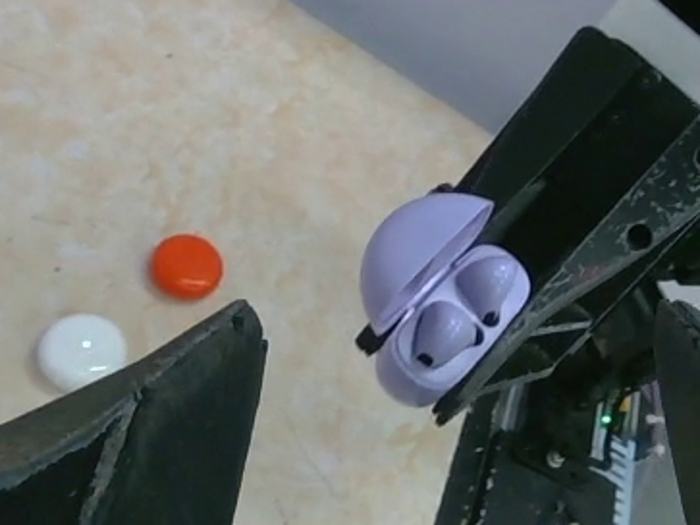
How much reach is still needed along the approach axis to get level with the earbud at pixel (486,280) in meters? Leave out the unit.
0.030

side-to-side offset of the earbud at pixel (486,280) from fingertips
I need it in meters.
0.007 right

